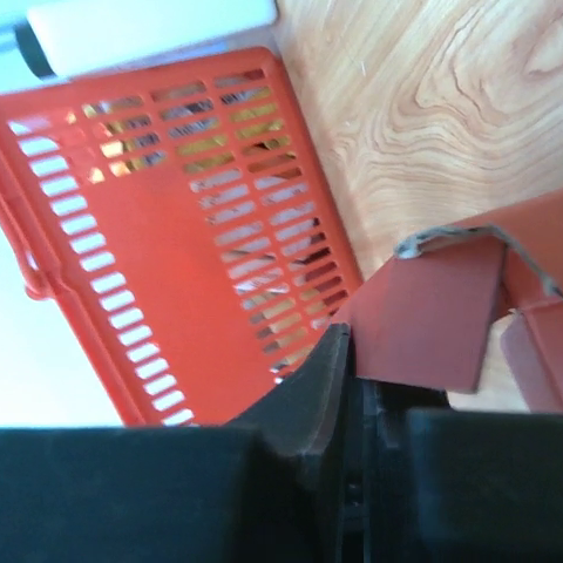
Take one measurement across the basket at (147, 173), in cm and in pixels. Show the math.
Physical size: about 24.4 cm
Opposite edges: (25, 277), (320, 168)
Apparent size = sqrt((320 - 25)^2 + (277 - 168)^2) = 314 px
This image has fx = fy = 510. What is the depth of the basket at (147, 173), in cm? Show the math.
Depth = focal length * physical size / apparent size = 510 * 24.4 / 314 = 39.6 cm
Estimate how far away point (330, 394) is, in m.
0.088
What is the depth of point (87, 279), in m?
0.381
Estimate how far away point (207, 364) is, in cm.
42.6
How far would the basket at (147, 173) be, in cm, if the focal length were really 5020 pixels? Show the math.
Depth = focal length * physical size / apparent size = 5020 * 24.4 / 314 = 390.1 cm
